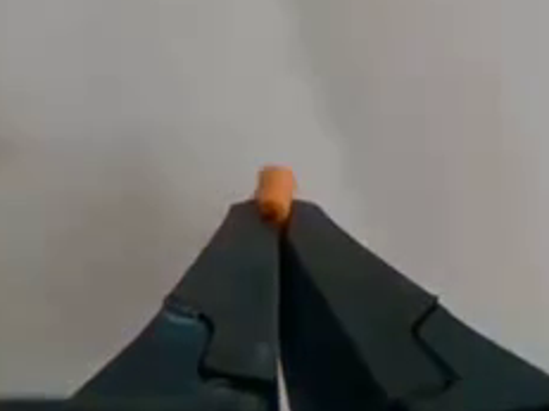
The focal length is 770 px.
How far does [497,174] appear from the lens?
7.88 inches

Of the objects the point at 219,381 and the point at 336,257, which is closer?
the point at 219,381

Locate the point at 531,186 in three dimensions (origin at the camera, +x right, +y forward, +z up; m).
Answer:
(0.063, 0.201, 0.005)

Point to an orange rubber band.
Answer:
[272, 191]

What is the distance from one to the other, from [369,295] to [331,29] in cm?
12.7

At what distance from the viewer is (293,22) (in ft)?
0.635

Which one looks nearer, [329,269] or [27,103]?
[329,269]

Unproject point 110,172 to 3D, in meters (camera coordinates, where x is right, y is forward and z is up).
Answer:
(-0.040, 0.184, 0.008)

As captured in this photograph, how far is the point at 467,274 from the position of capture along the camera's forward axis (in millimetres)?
197

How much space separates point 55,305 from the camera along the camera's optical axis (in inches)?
7.13

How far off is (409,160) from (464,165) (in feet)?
0.046

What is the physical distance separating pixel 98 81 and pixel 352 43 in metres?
0.064

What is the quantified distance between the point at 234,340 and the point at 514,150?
14.8cm

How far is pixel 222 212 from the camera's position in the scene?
7.42 inches

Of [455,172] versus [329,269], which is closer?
[329,269]

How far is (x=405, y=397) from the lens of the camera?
63mm

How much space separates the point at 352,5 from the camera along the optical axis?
196mm

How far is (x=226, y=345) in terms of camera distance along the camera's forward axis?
0.226ft
